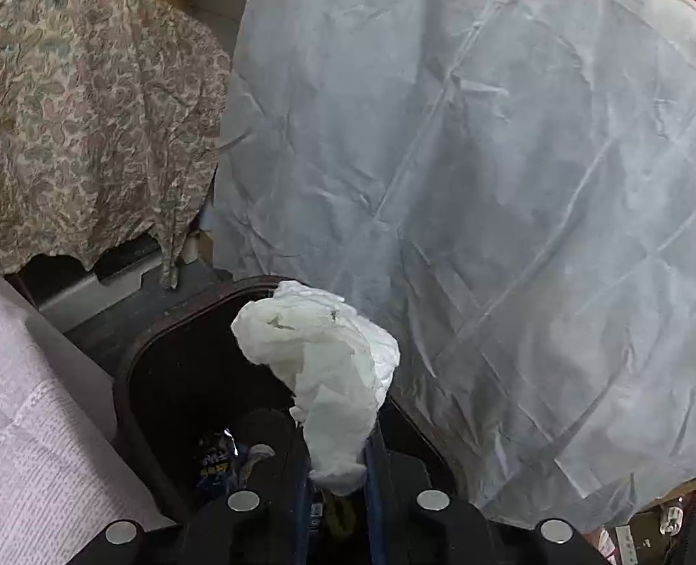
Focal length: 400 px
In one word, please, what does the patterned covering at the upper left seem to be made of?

Fabric

I want to know how far the dark trash bin seen at (155, 355) is from the camera. Report lengths in cm. Leave out the unit.

32.5

Which is nearer in depth, the spot at pixel (191, 30) or the crumpled white tissue seen at (322, 368)?

crumpled white tissue seen at (322, 368)

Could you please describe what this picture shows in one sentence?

A gripper holds a crumpled white tissue over a dark bin with some litter inside, with a large wrinkled grey sheet and patterned fabric around it.

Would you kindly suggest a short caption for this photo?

A gripper holds something crumpled above an open bin.

